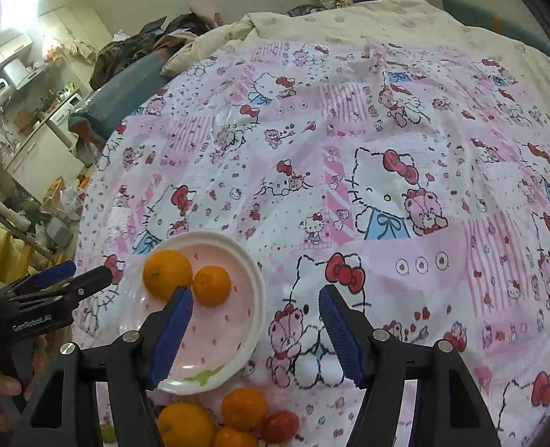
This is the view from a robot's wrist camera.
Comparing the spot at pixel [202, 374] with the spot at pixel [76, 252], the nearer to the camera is the spot at pixel [202, 374].
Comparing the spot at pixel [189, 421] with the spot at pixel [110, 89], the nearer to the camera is the spot at pixel [189, 421].
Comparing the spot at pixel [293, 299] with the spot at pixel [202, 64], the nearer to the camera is the spot at pixel [293, 299].
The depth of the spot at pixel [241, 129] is 39.0 centimeters.
